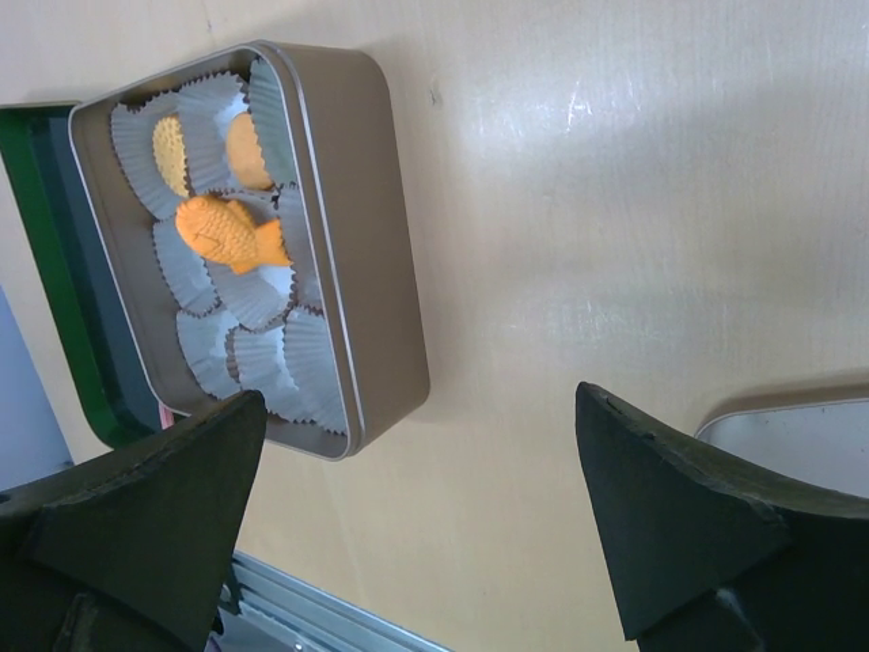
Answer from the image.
Q1. Is the pixel column number of the orange fish cookie lower than that of the image's centre column?
(A) yes
(B) no
A1. (A)

Q2. Which side, right or left, should the arm veer to avoid clipping the orange fish cookie?
(A) right
(B) left
A2. (A)

